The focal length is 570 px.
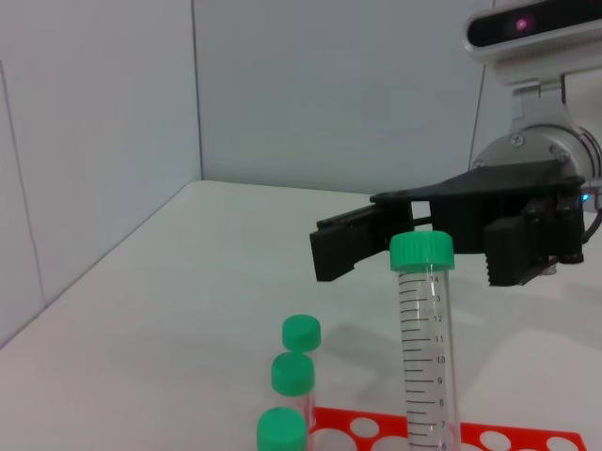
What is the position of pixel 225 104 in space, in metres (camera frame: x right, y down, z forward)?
(-0.096, -0.171, 0.796)

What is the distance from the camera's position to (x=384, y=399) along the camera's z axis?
418mm

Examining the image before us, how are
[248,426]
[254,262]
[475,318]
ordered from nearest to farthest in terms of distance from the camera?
[248,426] < [475,318] < [254,262]

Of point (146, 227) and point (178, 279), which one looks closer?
point (178, 279)

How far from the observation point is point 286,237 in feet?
2.189

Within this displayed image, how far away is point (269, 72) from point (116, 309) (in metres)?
0.399

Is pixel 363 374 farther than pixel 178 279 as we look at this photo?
No

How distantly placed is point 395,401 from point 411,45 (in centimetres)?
47.5

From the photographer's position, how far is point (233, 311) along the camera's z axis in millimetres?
518

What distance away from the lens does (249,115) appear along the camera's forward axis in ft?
2.612

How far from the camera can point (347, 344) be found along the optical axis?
0.479m

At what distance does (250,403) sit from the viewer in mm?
410

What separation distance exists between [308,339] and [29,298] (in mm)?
303

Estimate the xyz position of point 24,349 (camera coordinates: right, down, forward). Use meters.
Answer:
(-0.214, 0.096, 0.459)

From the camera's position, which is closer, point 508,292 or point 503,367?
point 503,367

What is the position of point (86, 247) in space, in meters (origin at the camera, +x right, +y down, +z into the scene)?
(-0.205, 0.019, 0.566)

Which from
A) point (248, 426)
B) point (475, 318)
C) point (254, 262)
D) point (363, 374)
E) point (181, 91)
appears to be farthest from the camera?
point (181, 91)

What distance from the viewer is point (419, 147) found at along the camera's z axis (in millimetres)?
776

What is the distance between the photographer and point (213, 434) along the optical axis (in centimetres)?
38.2

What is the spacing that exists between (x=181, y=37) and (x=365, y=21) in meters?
0.232

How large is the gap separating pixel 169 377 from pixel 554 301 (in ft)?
1.200

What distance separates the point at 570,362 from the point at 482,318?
0.263 ft

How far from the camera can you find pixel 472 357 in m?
0.469
